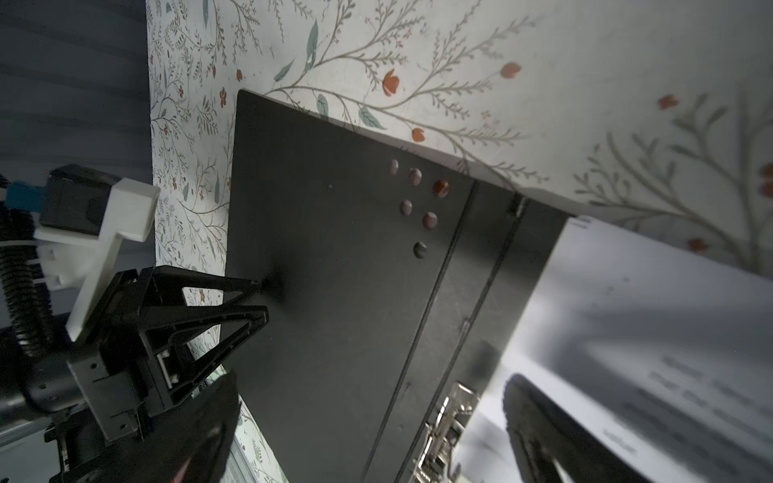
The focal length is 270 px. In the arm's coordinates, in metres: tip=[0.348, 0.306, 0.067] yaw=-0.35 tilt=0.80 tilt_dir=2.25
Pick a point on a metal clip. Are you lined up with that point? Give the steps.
Metal clip: at (433, 463)
Going straight down, the gripper lands at: (440, 336)
Gap right in the picture: about -0.004 m
Gap up in the picture: about -0.070 m
Picture right, in the arm's axes = (cos(yaw), sin(yaw)) = (cos(-0.35), sin(-0.35)) = (0.939, -0.343)
Picture up, in the arm's axes = (-sin(yaw), cos(yaw)) = (0.343, 0.939)
Move = gap right * picture right + gap up * picture up = -0.004 * (0.939, -0.343) + (-0.070) * (0.343, 0.939) = (-0.028, -0.064) m
Target = tip + move = (0.348, 0.306) + (-0.028, -0.064) = (0.320, 0.242) m
Length of the move = sqrt((-0.028)^2 + (-0.064)^2) = 0.070 m
Lined up (within 0.02 m)? 0.070 >= 0.02, so no
